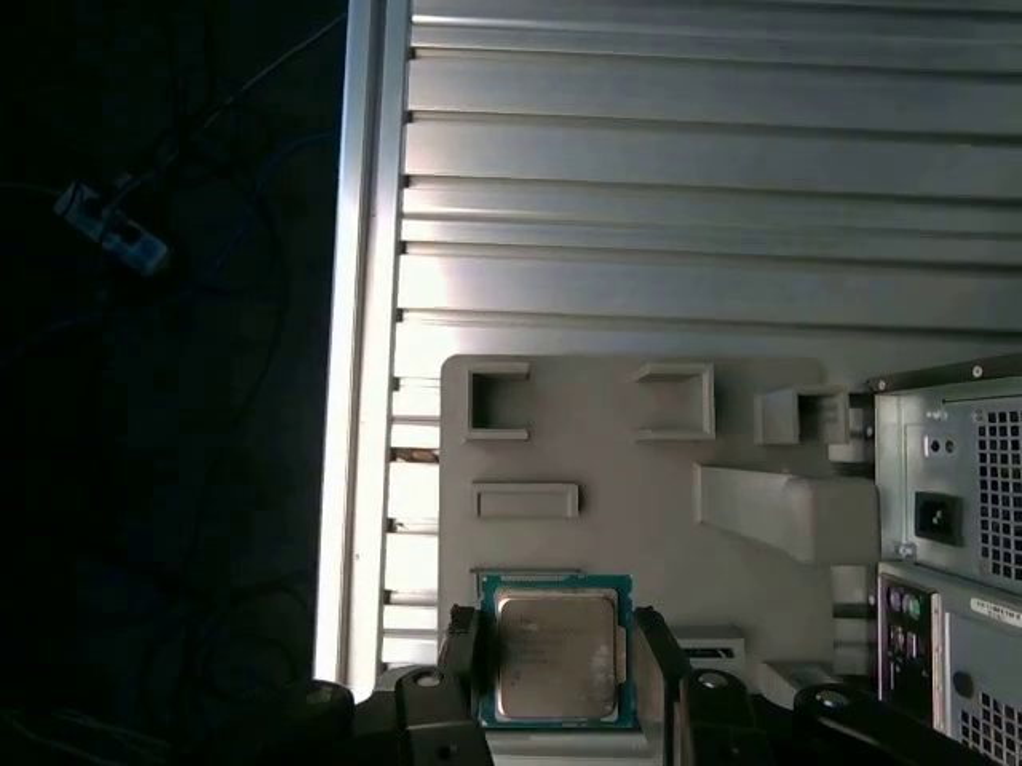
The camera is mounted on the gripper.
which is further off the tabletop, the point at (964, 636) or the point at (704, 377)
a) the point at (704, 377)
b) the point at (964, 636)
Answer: b) the point at (964, 636)
